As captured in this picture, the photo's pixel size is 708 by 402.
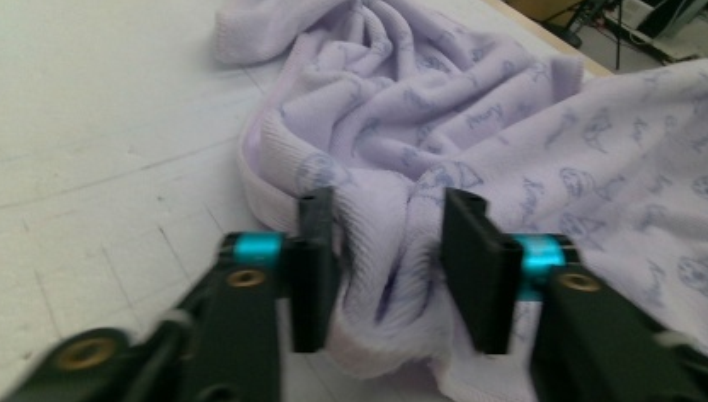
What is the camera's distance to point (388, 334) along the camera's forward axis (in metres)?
0.093

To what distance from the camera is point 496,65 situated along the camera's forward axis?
0.746 ft

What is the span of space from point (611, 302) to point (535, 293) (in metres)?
0.016

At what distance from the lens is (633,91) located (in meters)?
0.198

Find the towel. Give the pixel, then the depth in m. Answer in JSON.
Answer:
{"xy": [467, 142], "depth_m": 0.195}

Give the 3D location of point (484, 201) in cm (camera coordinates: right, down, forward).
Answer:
(3.3, 0.0, 9.3)

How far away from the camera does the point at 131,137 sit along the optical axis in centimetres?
16.7

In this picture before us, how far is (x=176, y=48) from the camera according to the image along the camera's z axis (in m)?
0.216

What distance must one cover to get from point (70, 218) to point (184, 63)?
113 millimetres

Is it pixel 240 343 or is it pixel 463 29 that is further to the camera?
pixel 463 29

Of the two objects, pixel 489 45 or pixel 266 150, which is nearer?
pixel 266 150

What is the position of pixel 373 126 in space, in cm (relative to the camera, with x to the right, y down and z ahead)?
(1.0, -3.9, 19.4)

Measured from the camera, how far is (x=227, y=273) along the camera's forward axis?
0.069 meters

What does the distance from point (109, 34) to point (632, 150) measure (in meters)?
0.295

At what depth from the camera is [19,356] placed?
0.349ft

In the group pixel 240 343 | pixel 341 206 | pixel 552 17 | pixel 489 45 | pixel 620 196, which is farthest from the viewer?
pixel 552 17

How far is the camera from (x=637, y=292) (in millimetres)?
170

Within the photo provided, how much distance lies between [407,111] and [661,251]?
0.149 meters
